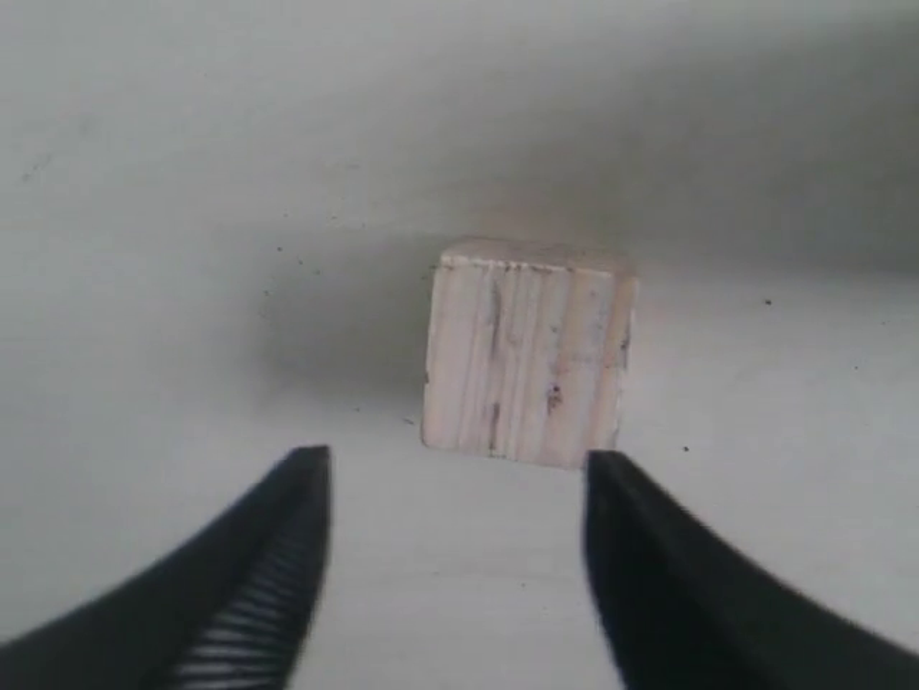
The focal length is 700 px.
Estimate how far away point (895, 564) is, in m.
0.218
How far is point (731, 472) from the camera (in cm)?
22.0
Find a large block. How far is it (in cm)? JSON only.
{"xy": [532, 319], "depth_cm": 17.0}
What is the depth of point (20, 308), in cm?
24.6
